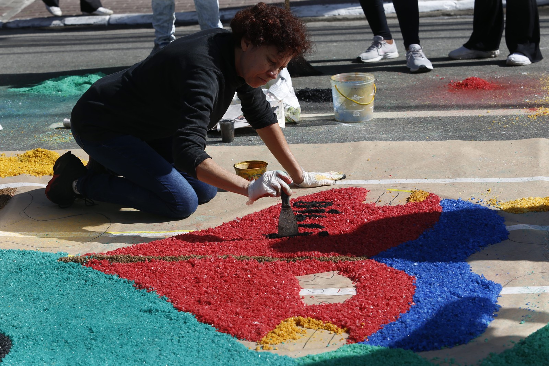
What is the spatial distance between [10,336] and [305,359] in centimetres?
109

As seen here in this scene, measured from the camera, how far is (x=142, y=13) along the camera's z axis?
19703 millimetres

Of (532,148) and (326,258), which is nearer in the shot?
(326,258)

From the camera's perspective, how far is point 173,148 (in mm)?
4660

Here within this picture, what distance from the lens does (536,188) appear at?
5852 millimetres

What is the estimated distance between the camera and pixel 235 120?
829 cm

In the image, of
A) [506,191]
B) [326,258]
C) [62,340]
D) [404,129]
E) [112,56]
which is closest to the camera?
[62,340]

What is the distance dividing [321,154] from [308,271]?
9.23 feet

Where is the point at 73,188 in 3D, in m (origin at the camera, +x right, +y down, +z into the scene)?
(-1.14, 0.03, 6.05)

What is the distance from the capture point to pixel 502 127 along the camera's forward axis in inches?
314

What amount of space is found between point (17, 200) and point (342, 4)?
12682mm

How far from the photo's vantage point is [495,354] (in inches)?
133

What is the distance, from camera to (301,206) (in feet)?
19.0

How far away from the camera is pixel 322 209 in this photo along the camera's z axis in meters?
5.73

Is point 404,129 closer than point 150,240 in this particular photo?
No

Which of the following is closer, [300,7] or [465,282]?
[465,282]

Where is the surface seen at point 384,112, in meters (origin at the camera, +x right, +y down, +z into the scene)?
(0.94, -0.60, 9.17)

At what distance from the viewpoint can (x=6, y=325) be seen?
3889 mm

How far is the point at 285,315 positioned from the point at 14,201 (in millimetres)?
2804

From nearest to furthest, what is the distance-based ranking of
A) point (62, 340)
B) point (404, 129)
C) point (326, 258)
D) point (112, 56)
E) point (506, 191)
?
1. point (62, 340)
2. point (326, 258)
3. point (506, 191)
4. point (404, 129)
5. point (112, 56)

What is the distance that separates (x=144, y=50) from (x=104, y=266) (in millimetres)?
10303

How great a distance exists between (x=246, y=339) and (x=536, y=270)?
4.36 ft

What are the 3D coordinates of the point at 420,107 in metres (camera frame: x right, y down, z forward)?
(1.27, -0.66, 9.29)
